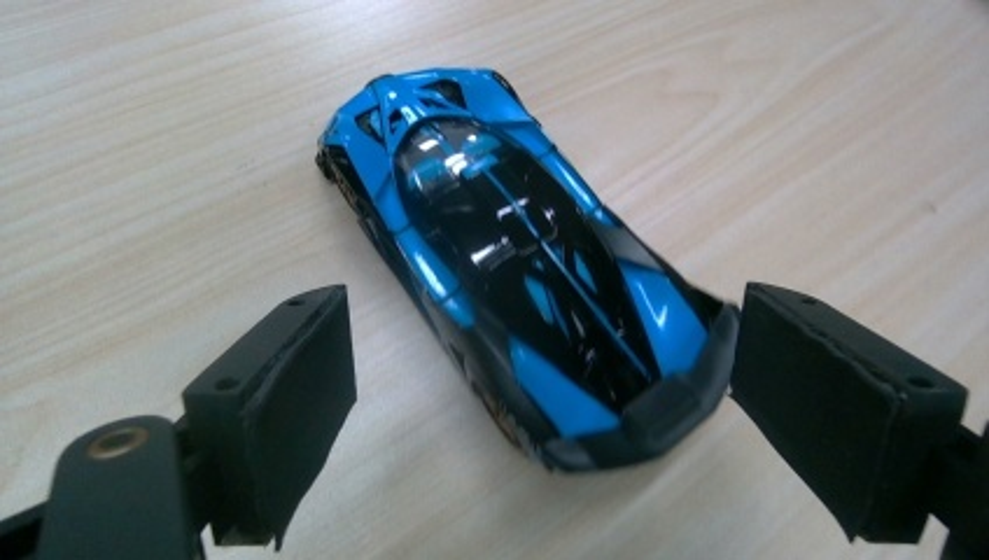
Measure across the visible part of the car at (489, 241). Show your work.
Physical span ≈ 13.9 cm
Endpoints: (347, 102), (685, 434)
Span in pixels = sqrt((685 - 347)^2 + (434 - 102)^2) = 474 px
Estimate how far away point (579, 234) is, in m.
0.145
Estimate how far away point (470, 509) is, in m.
0.143
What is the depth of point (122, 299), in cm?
15.6
